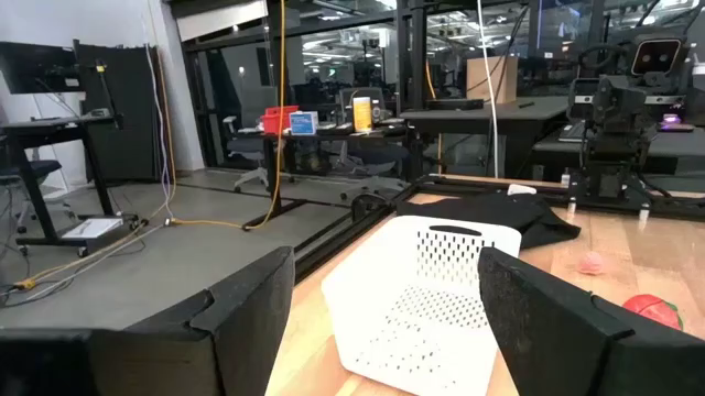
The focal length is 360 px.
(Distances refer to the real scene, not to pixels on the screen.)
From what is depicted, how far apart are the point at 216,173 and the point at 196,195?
1014 mm

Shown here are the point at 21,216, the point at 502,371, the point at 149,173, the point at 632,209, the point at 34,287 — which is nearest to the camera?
the point at 502,371

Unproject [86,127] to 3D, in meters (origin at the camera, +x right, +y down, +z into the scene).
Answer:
(-2.047, -0.567, 2.681)

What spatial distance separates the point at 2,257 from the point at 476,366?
135.62 inches

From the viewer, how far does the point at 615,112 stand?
48.0 cm

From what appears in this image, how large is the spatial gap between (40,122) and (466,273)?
311.3cm

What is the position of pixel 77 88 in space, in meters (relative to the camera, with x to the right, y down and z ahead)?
(-2.102, -0.855, 2.664)

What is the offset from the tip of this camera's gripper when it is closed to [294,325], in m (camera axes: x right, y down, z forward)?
(-0.077, 0.117, 0.281)

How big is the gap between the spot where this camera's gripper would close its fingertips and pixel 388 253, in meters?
0.321

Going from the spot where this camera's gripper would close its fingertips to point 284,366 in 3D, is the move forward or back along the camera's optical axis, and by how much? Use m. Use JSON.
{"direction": "forward", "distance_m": 0.223}

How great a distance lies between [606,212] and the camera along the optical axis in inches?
25.14

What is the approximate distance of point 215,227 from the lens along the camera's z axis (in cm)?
291.7

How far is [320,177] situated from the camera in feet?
13.852

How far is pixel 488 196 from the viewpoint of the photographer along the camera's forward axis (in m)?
0.692

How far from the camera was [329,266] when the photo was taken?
0.512 meters

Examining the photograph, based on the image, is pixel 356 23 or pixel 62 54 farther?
pixel 356 23

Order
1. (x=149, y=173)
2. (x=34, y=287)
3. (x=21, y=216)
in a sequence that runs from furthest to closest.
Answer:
(x=149, y=173) > (x=21, y=216) > (x=34, y=287)

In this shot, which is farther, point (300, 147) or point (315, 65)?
point (300, 147)

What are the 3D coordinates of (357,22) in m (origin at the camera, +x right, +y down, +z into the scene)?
(0.016, -1.733, 3.431)

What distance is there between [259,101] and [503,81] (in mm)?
3315

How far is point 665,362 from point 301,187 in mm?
3963

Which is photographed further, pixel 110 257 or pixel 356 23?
pixel 356 23

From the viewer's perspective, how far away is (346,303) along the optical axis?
1.079 feet

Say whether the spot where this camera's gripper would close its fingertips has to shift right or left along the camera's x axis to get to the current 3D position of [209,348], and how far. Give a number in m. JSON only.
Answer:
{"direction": "left", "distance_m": 0.034}

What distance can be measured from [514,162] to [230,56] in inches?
154.19

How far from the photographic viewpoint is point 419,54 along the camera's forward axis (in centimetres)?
117.1

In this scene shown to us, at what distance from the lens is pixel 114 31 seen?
3.671m
